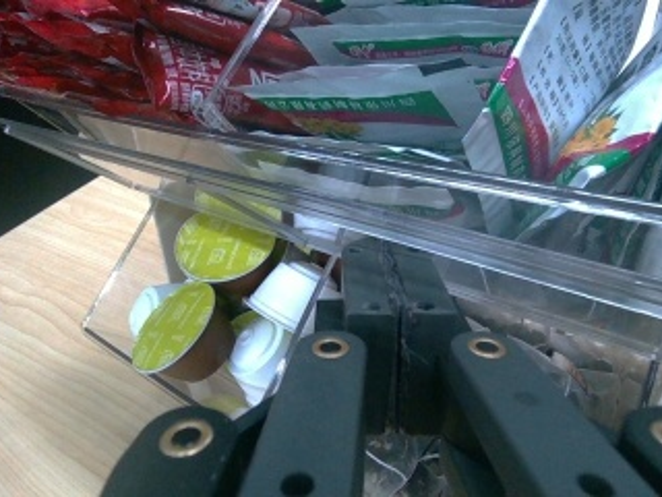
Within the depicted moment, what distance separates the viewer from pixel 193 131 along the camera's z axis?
127mm

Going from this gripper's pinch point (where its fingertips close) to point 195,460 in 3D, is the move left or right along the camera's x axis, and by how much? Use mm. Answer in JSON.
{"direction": "left", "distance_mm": 27}

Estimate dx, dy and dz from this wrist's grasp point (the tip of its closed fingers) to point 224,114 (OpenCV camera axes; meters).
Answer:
(-0.043, -0.046, 0.022)

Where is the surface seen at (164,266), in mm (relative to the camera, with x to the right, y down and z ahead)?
(-101, 11, 274)

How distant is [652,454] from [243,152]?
0.342ft

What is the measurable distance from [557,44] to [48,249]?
504 millimetres

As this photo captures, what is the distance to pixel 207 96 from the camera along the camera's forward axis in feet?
0.427

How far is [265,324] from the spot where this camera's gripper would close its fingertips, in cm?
13.3

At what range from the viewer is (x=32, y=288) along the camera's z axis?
422 mm

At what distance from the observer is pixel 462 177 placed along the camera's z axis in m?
0.073

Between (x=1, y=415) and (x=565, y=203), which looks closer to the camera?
(x=565, y=203)

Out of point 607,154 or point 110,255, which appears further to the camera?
point 110,255

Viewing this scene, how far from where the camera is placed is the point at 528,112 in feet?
0.341

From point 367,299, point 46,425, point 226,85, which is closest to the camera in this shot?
point 367,299

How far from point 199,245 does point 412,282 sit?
180 mm

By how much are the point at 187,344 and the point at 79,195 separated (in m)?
0.427

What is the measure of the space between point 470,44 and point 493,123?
0.128 feet

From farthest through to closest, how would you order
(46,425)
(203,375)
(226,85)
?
(46,425) > (203,375) > (226,85)

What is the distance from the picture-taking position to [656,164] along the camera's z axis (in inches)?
3.98

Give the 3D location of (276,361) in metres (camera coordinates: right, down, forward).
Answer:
(-0.027, 0.056, 0.226)

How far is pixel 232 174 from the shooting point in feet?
0.433

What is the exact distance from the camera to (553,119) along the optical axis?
0.113m

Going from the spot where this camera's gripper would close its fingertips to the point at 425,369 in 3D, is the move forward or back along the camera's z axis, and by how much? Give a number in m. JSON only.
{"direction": "back", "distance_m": 0.033}

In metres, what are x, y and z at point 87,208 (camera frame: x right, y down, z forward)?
(-0.280, -0.046, 0.523)

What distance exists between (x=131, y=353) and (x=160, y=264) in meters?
0.059

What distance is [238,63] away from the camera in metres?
0.136

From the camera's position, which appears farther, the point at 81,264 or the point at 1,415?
the point at 81,264
